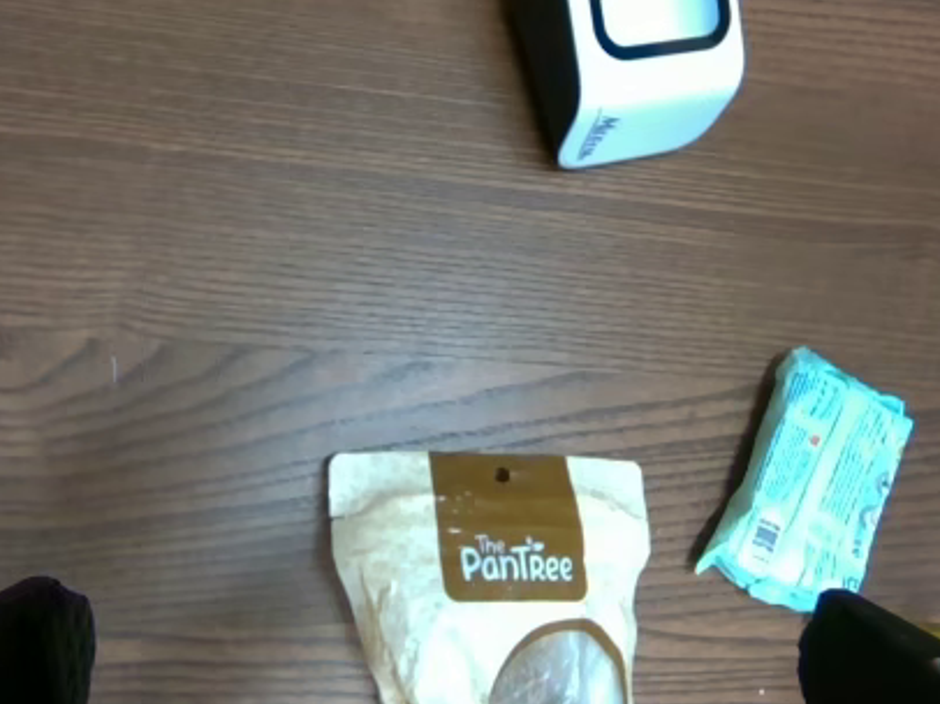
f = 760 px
- Stitching this image onto the left end of a panorama, would the white barcode scanner at (626,17) sit nearer the stitch line than the far edge?
- Yes.
- From the camera's view, which side of the white barcode scanner at (626,17), right or left, is farther from the gripper?
- Right.
